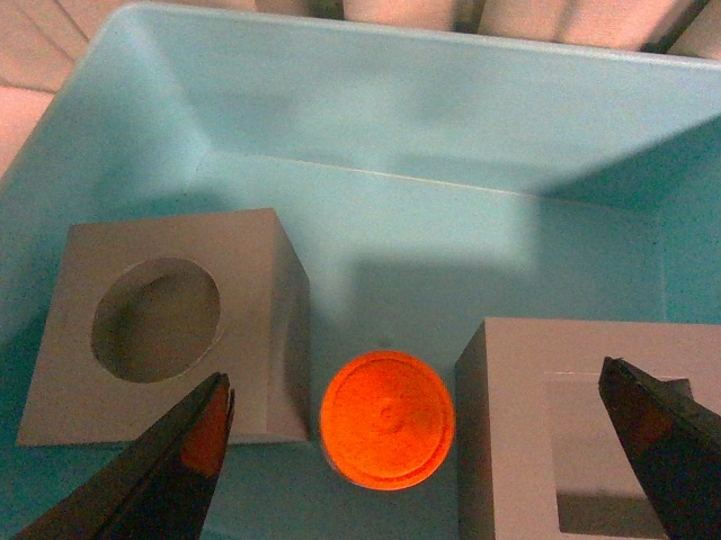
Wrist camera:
[request] How far forward along the tool axis does the orange cylinder sit relative to the gripper's fingertips? [millimeters]
[reply] 36 mm
[request] In the wrist-mounted camera's frame, is an up or a down shift needed to point at the orange cylinder?
[reply] Down
